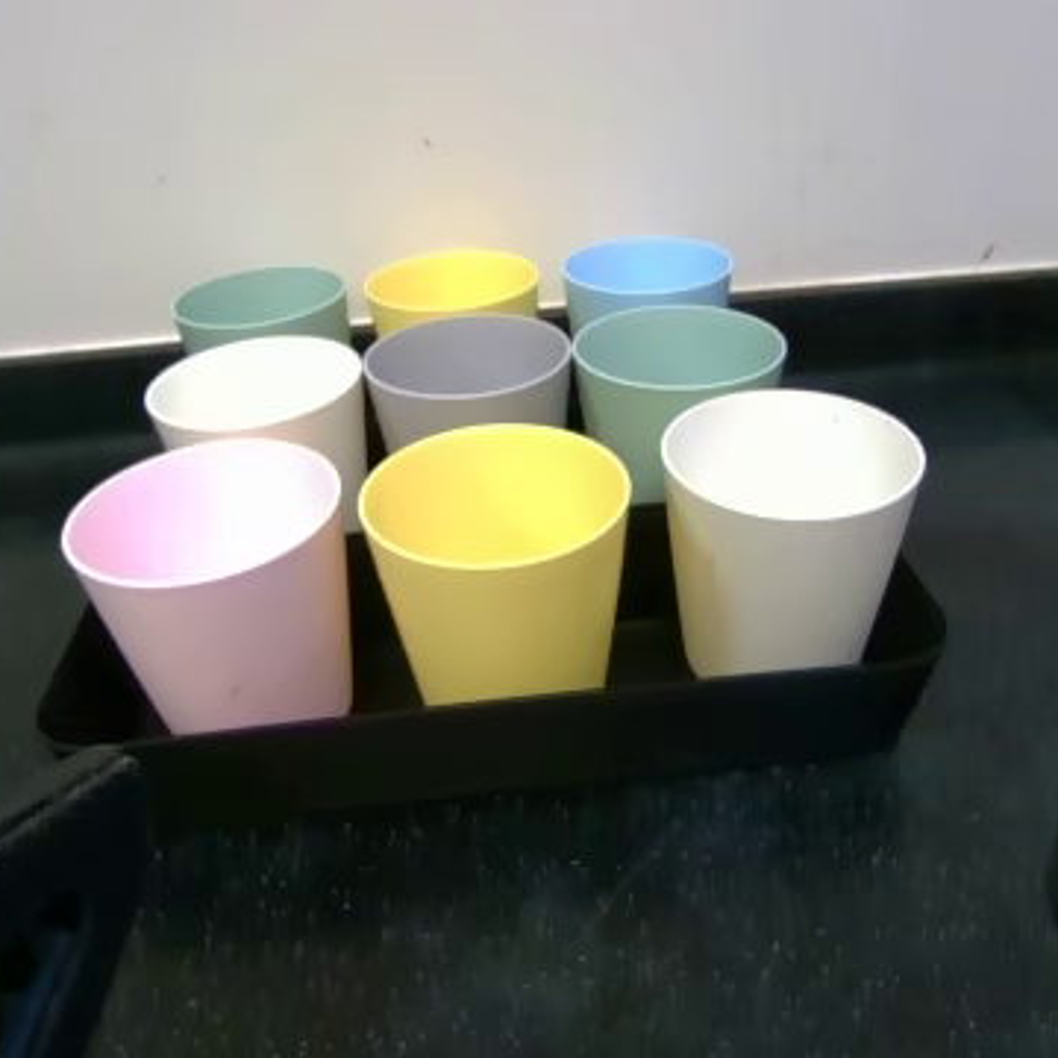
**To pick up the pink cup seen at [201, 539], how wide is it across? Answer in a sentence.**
The real width of the pink cup seen at [201, 539] is roughly 6.6 centimetres.

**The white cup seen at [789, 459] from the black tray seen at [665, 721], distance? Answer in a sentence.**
The real-world distance between the white cup seen at [789, 459] and the black tray seen at [665, 721] is approximately 9.0 centimetres.

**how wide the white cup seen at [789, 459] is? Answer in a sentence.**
A gripper closing on the white cup seen at [789, 459] needs an opening of about 6.3 centimetres.

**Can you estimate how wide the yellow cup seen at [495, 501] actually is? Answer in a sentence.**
The breadth of the yellow cup seen at [495, 501] is about 6.2 centimetres.

